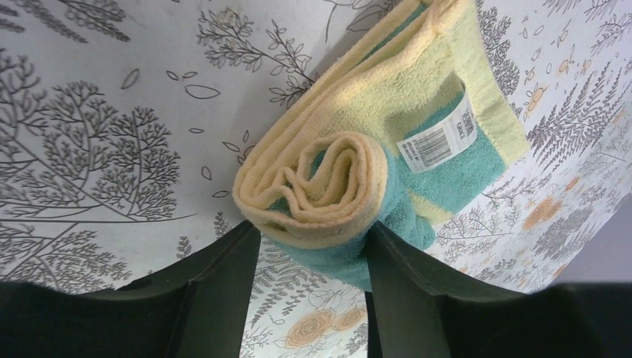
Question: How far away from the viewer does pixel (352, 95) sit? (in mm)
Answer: 120

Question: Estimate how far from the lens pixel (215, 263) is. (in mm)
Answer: 91

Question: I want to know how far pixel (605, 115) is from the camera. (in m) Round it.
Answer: 0.30

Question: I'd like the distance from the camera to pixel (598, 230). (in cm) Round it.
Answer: 60

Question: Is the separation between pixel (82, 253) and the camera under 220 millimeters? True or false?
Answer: true

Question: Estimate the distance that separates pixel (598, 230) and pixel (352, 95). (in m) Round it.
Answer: 0.72

